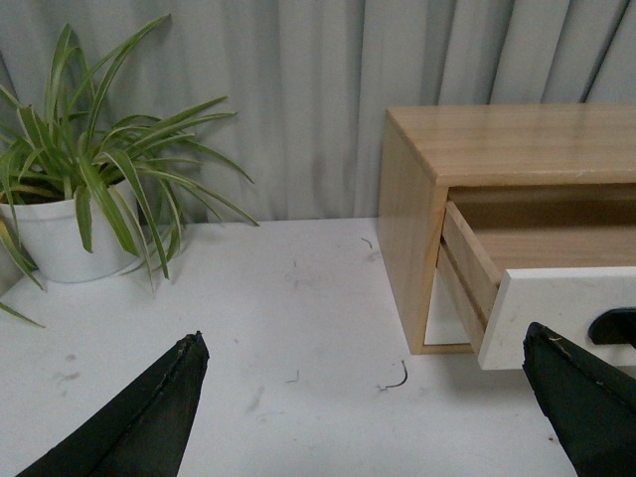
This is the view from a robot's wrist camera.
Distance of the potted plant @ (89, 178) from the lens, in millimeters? Somewhere near 454 mm.
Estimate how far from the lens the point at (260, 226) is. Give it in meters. About 0.680 m.
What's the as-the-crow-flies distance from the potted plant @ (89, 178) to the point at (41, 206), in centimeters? About 7.0 cm.
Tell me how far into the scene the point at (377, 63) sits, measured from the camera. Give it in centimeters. The point at (377, 63) sits about 54.5 cm away.
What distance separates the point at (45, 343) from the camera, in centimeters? Estimated at 45.0 cm.
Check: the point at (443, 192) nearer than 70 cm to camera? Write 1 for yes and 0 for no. 1
